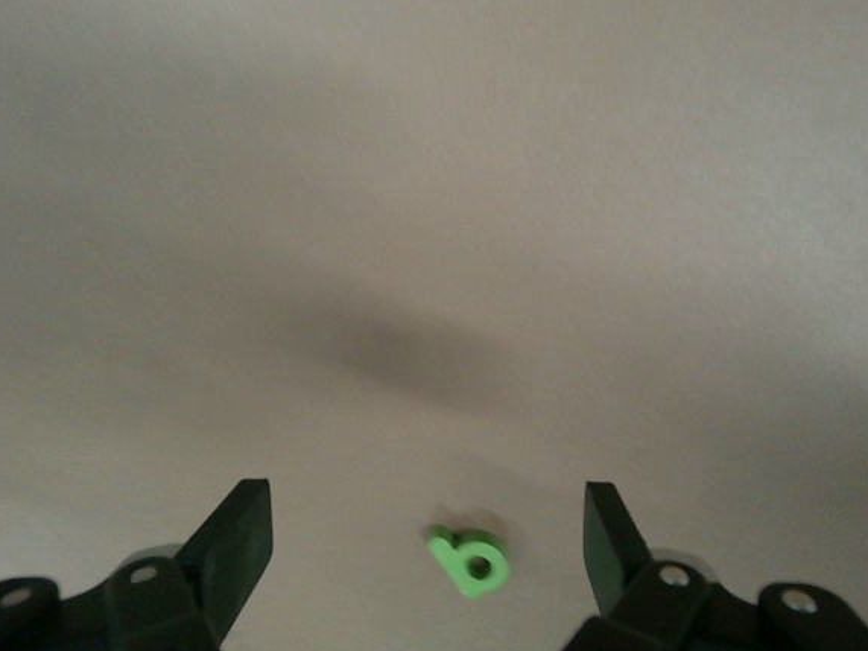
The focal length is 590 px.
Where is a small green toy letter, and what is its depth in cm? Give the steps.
Pixel: (470, 557)
Edges: (447, 571), (495, 536)
Span in the image = √((495 - 447)² + (571 - 536)²) = 59 px
True span ≈ 2.4 cm
Distance from the camera = focal length · true span / span in the image = 590 · 2.4 / 59 = 24.0 cm
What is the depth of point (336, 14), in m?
0.20
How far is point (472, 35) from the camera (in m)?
0.20
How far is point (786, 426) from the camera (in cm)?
22.5
